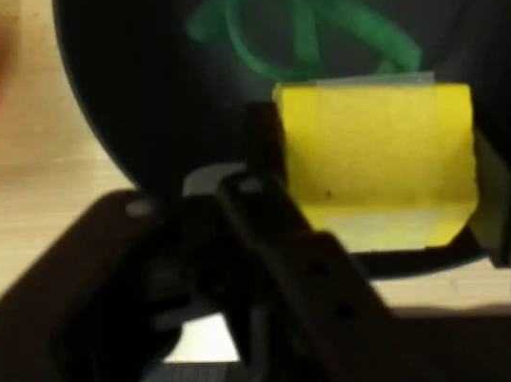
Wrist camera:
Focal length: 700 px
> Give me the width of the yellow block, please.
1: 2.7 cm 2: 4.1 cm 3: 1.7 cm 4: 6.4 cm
2: 4.1 cm
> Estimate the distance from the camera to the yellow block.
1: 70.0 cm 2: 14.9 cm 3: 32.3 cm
2: 14.9 cm
